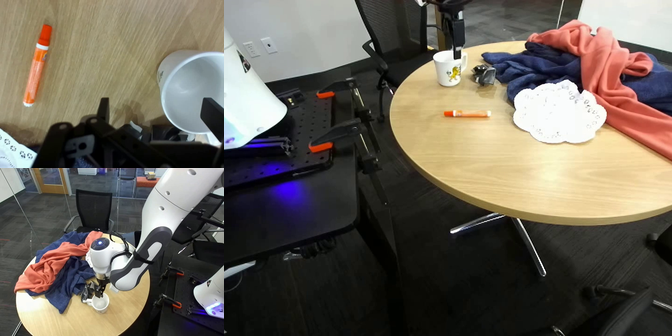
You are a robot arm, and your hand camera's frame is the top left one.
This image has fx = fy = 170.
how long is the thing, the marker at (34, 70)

5.1 inches

